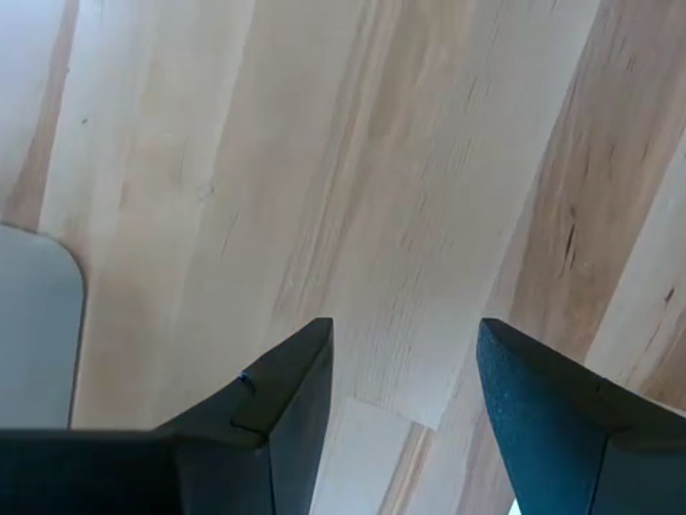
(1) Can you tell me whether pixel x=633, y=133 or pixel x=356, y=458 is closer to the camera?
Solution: pixel x=633, y=133
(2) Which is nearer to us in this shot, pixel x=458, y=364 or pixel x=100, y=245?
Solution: pixel x=458, y=364
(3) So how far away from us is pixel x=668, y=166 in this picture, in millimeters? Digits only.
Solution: 165
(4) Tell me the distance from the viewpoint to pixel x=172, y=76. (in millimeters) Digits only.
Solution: 217
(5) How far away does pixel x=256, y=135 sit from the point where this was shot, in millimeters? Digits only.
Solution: 208
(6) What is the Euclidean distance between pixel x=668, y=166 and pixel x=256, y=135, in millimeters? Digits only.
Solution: 167
